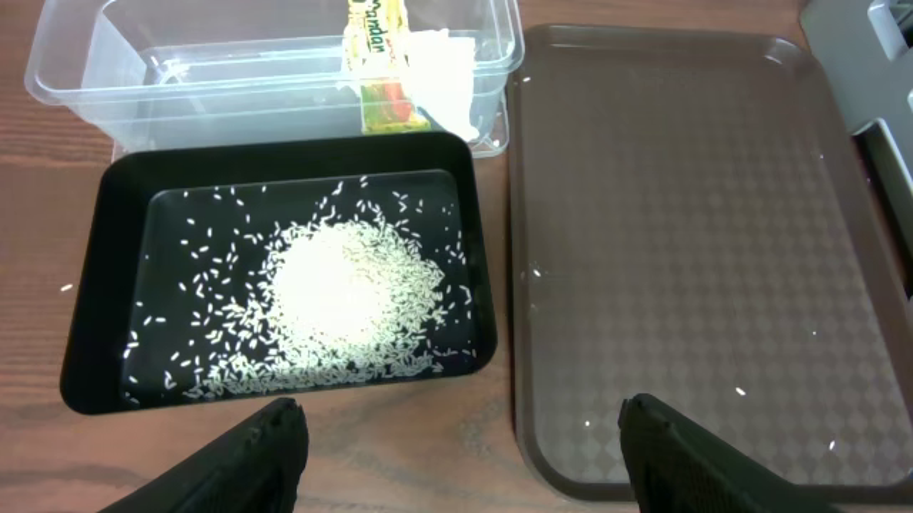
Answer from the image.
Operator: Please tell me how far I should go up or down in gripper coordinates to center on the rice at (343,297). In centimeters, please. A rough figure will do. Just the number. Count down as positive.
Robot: 10
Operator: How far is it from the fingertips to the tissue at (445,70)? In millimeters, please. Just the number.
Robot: 264
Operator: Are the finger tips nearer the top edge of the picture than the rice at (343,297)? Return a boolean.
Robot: false
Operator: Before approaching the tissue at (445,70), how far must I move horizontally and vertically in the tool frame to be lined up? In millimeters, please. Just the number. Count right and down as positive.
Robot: [-10, -49]
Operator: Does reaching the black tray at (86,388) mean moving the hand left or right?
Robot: left
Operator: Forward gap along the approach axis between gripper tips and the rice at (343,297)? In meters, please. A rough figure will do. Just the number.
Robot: 0.22
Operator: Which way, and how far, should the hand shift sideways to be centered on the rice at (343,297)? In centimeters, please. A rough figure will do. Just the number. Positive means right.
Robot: -9
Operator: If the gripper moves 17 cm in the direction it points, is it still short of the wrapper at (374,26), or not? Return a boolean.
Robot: true
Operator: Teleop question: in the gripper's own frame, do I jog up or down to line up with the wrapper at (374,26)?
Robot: up
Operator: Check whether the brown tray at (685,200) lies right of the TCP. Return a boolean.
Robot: true
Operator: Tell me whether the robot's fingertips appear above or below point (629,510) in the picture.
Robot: above
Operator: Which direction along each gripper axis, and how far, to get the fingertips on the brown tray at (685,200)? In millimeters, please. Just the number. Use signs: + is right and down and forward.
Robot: [186, 53, 293]
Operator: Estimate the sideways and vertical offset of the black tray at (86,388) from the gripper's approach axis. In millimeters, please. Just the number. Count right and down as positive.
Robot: [-236, 130]
